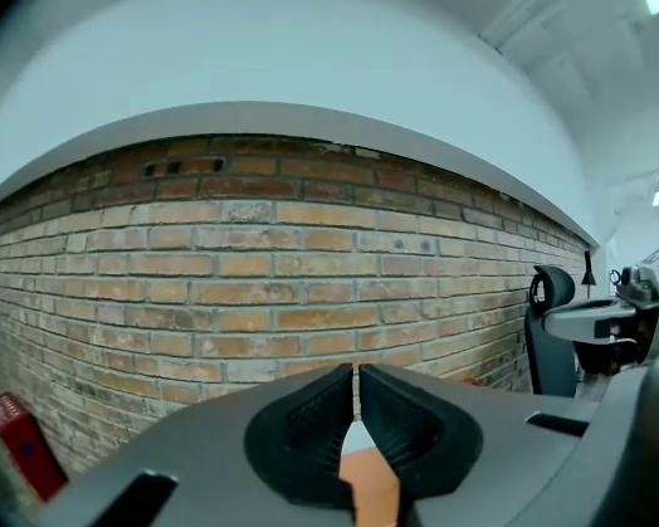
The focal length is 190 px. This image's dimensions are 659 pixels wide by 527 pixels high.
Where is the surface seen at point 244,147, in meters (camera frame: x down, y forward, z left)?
(-0.267, 0.394, 0.200)

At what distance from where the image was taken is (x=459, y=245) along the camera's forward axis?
0.48 m

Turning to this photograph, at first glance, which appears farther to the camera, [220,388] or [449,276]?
[449,276]

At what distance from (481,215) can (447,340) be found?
0.43 metres

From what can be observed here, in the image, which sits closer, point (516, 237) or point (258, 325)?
point (258, 325)

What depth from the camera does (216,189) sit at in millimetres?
377

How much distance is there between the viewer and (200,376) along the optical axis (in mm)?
337

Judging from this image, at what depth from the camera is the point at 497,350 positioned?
1.607ft

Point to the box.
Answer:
(371, 501)

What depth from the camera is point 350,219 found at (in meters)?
0.43

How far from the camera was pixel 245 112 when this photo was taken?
29.3 centimetres

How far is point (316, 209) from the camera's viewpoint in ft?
1.36

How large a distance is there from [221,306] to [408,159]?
589 mm

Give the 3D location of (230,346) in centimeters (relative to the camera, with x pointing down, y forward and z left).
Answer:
(16.9, 35.7, 20.8)

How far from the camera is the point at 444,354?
1.466 ft

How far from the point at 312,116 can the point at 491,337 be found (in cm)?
81.1

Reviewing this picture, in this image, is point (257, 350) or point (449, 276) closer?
point (257, 350)

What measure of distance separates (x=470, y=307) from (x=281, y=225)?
1.895ft
